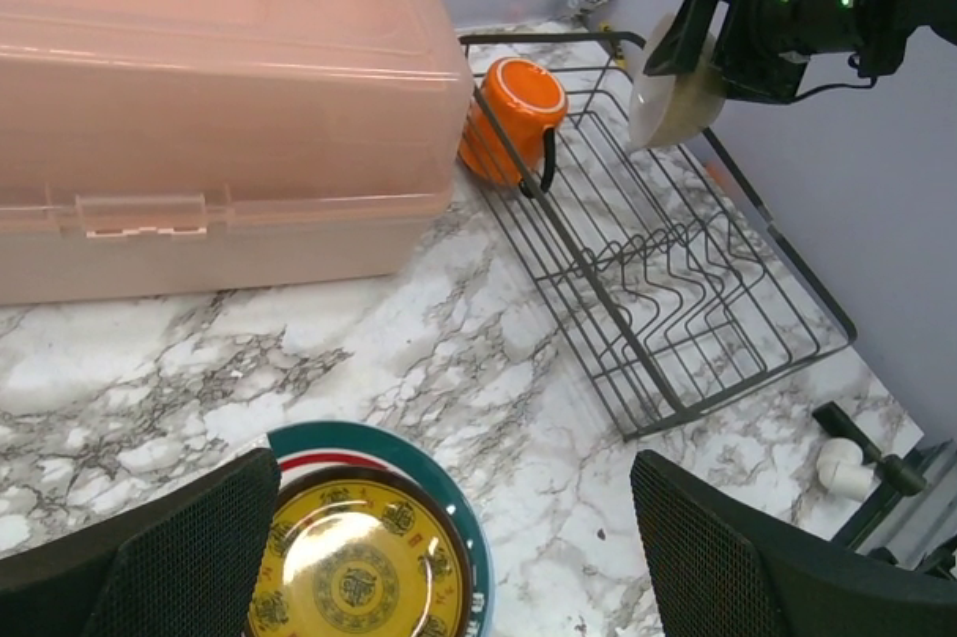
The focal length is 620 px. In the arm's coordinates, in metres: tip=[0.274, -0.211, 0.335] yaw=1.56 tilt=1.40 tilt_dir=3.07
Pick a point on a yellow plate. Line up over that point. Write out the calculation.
Yellow plate: at (361, 599)
Where the gripper would land: (328, 624)
Error right in the image ≈ 0.020 m
Error up in the image ≈ 0.016 m
Image right, in the arm's axes = (cos(yaw), sin(yaw)) = (cos(1.56), sin(1.56)) = (0.011, 1.000)
Image up, in the arm's axes = (-sin(yaw), cos(yaw)) = (-1.000, 0.011)
Move = error right * image right + error up * image up = 0.020 * (0.011, 1.000) + 0.016 * (-1.000, 0.011) = (-0.016, 0.020) m
New position = tip + move = (0.274, -0.211) + (-0.016, 0.020) = (0.258, -0.191) m
Distance to move = sqrt((-0.016)^2 + 0.020^2) = 0.026 m
Already lined up (within 0.02 m)? 0.026 >= 0.02, so no
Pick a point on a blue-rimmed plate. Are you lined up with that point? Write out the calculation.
Blue-rimmed plate: at (306, 448)
Where the gripper would land: (328, 624)
Error right in the image ≈ -0.027 m
Error up in the image ≈ 0.109 m
Image right, in the arm's axes = (cos(yaw), sin(yaw)) = (cos(1.56), sin(1.56)) = (0.011, 1.000)
Image up, in the arm's axes = (-sin(yaw), cos(yaw)) = (-1.000, 0.011)
Move = error right * image right + error up * image up = -0.027 * (0.011, 1.000) + 0.109 * (-1.000, 0.011) = (-0.109, -0.026) m
New position = tip + move = (0.274, -0.211) + (-0.109, -0.026) = (0.165, -0.237) m
Distance to move = sqrt((-0.109)^2 + (-0.026)^2) = 0.112 m
Lined up (within 0.02 m)? 0.112 >= 0.02, so no
